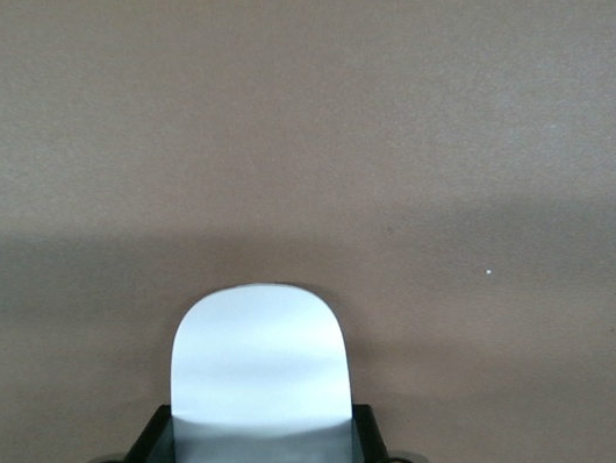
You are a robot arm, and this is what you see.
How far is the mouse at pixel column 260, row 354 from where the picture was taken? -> approximately 14.6 cm
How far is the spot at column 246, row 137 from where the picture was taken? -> approximately 14.8 cm
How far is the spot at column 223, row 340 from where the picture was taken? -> approximately 14.6 cm
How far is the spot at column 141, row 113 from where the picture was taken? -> approximately 14.7 cm
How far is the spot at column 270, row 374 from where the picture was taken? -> approximately 14.6 cm
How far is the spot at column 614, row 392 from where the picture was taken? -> approximately 16.0 cm
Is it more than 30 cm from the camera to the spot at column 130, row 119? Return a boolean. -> false
